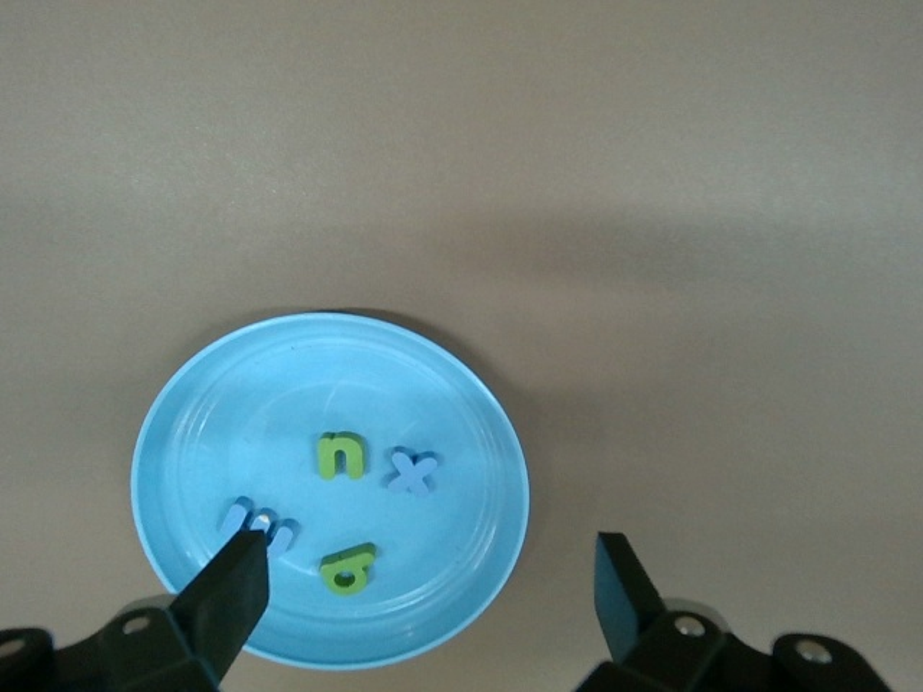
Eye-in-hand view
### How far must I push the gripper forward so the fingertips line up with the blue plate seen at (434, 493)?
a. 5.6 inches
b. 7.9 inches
a.

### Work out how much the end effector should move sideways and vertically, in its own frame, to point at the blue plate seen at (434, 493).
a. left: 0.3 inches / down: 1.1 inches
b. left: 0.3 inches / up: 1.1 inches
a.

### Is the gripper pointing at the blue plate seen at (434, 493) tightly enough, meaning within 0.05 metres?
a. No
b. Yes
b.

